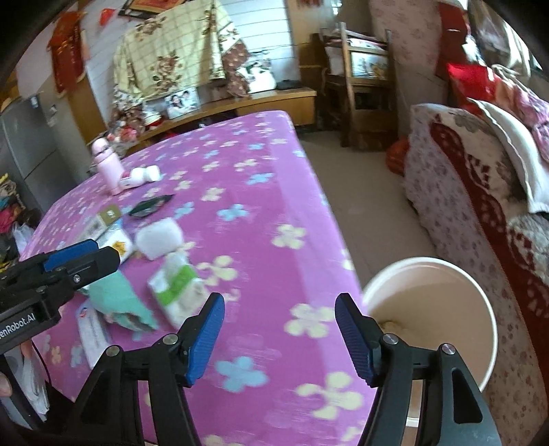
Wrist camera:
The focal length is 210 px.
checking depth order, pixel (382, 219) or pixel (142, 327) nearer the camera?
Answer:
Pixel (142, 327).
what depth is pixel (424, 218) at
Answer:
~74.6 centimeters.
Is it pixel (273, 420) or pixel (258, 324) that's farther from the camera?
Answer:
Pixel (258, 324).
